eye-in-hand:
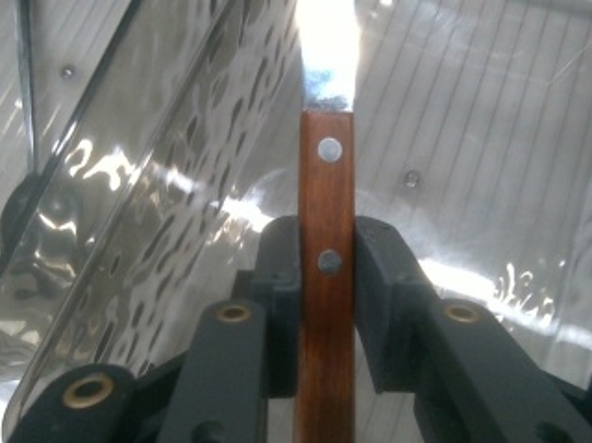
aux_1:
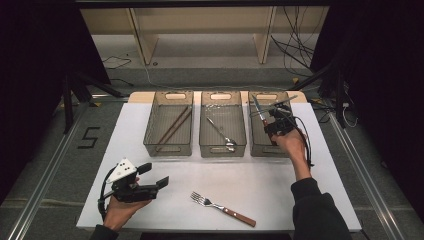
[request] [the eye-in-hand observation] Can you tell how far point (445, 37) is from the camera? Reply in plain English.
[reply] Somewhere near 7.9 inches.
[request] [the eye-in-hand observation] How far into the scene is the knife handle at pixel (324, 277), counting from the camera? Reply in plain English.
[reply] 3.4 inches or so.
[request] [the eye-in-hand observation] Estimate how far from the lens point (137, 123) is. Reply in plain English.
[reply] Its depth is about 5.6 inches.
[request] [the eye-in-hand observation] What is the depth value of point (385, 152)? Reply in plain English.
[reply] Approximately 7.3 inches.
